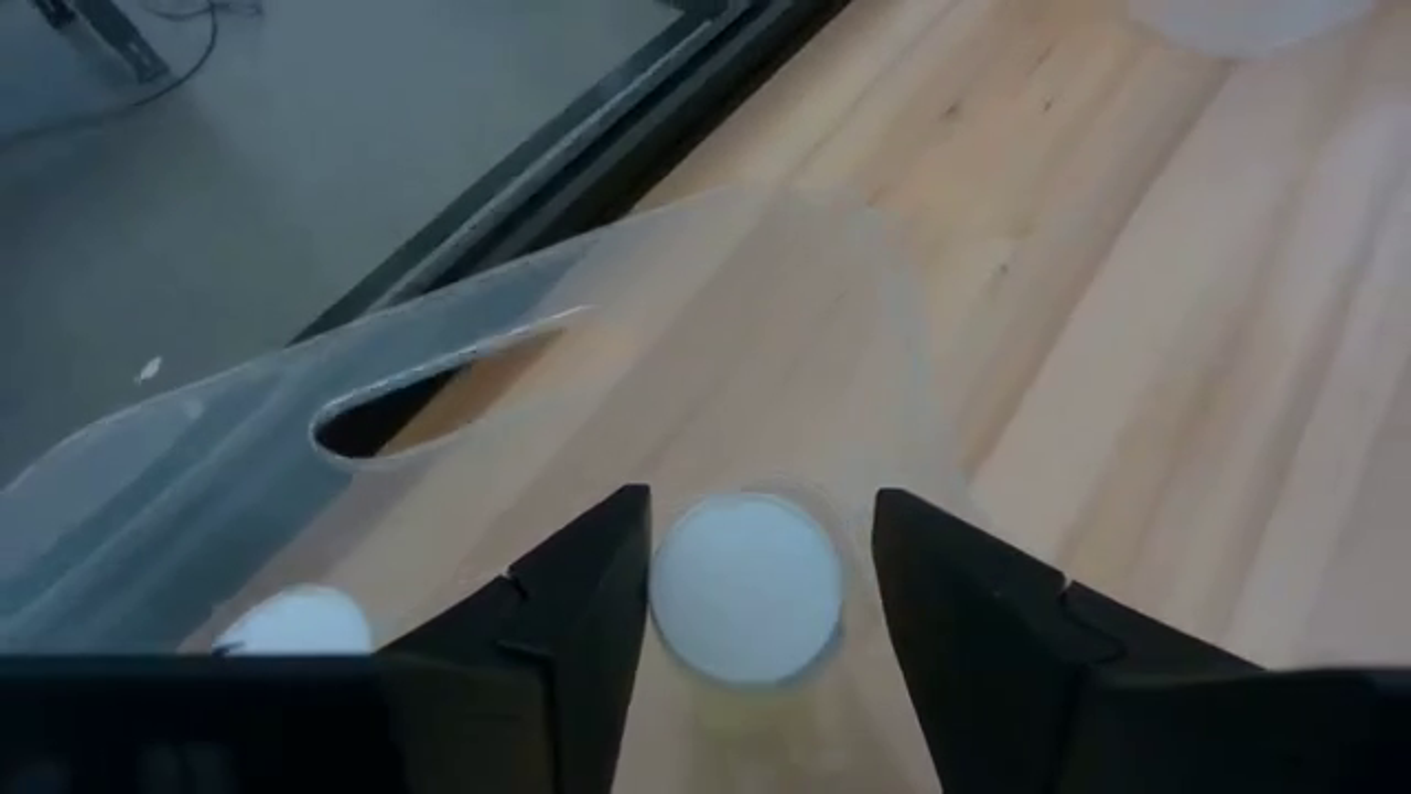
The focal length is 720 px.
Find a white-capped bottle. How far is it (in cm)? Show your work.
Position in the image: (750, 594)
Opposite edges: (662, 640), (843, 640)
Size in pixels = 843 − 662 = 181 px
Actual size ≈ 2.3 cm
Depth = focal length × actual size ÷ size in pixels = 720 × 2.3 ÷ 181 = 9.1 cm
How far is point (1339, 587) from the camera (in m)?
0.148
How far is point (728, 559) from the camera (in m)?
0.095
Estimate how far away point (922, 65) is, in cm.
25.4
